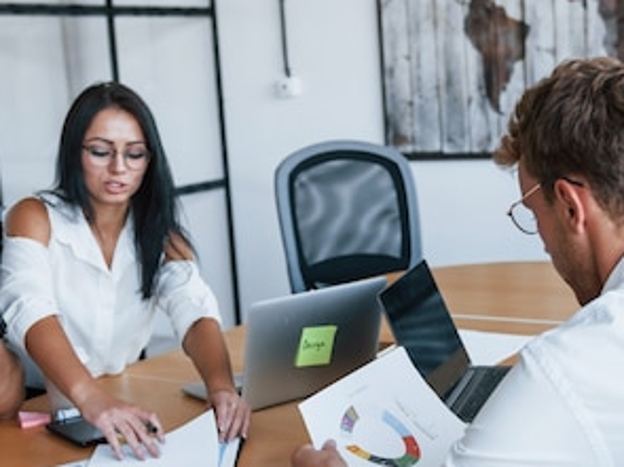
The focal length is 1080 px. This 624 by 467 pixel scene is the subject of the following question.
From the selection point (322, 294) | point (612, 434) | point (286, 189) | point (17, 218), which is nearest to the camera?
point (612, 434)

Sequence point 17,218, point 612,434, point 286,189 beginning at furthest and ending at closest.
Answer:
point 286,189 → point 17,218 → point 612,434

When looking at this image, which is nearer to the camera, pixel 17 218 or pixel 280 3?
pixel 17 218

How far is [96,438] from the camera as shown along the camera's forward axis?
1829mm

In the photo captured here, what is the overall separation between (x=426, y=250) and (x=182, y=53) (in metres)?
1.37

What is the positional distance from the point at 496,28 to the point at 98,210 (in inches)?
89.7

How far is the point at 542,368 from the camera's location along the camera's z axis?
3.45ft

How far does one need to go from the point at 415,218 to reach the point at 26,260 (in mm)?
1458

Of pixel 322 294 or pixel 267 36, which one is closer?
pixel 322 294

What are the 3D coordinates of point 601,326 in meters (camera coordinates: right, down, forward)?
(0.29, 0.09, 1.07)

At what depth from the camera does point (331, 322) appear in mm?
1983

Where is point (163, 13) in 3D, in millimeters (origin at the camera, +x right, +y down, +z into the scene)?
(-625, -928, 4566)

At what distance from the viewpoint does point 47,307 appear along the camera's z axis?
2.16m

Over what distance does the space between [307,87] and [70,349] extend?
278 centimetres

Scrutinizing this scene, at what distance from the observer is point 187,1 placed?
4.74m

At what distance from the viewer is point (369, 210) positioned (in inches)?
133

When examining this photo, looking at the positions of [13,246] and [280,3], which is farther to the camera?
[280,3]

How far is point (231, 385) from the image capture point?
2022 mm

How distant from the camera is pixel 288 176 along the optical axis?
10.8 feet

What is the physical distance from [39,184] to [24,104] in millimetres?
298

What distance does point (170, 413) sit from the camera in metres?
2.01

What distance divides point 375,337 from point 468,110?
2.34m

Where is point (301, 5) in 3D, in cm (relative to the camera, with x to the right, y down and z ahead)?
(-5, -97, 463)
